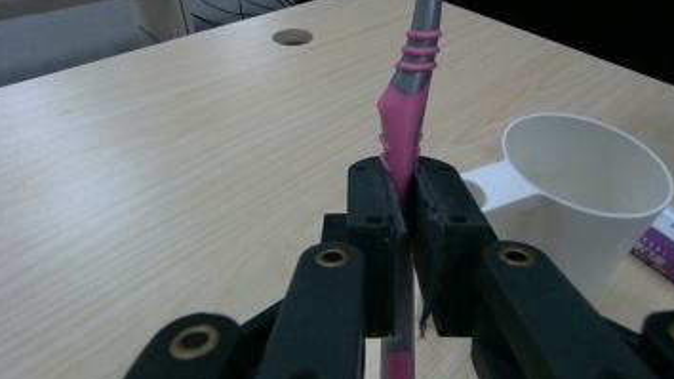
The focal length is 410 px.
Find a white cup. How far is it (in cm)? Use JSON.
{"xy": [577, 191], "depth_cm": 23.1}
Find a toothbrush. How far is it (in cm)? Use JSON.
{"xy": [402, 99], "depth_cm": 9.4}
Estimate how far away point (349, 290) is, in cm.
6.2
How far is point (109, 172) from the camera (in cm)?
30.5
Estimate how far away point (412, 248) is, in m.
0.095
